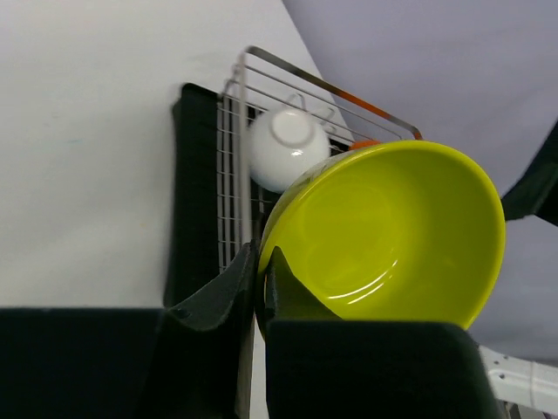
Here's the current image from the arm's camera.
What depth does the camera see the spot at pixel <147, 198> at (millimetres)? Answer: It's roughly 422 millimetres from the lens.
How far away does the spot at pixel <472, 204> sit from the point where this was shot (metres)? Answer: 0.149 metres from the camera.
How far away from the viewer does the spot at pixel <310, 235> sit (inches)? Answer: 6.7 inches.
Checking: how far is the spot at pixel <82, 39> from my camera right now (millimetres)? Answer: 418 millimetres.
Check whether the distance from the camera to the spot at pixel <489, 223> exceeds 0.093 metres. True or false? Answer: True
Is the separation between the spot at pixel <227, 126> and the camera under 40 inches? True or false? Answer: True
